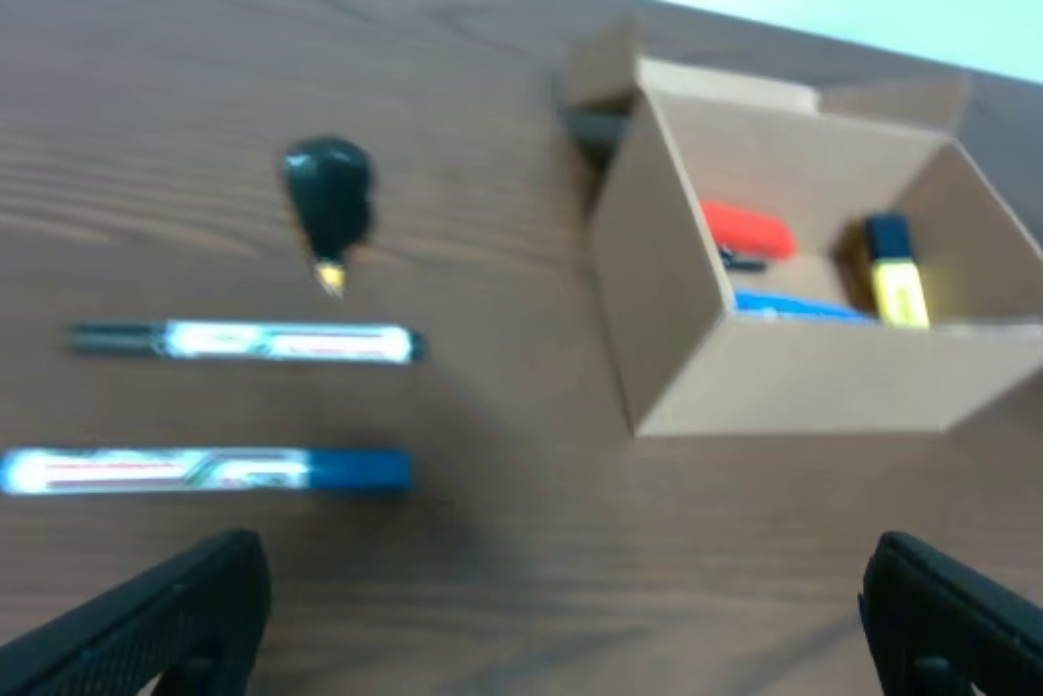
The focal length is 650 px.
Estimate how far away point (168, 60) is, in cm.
37.4
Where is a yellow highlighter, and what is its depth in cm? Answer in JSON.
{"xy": [896, 276], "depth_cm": 36.9}
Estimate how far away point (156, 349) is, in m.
0.261
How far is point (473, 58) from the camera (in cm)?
45.6
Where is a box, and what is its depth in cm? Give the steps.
Location: (792, 150)
Endpoints: (591, 229), (1019, 224)
Apparent size = √((1019 - 591)² + (229 - 224)²) = 428 px
Physical size ≈ 21.6 cm
Depth = focal length · physical size / apparent size = 650 · 21.6 / 428 = 32.8 cm
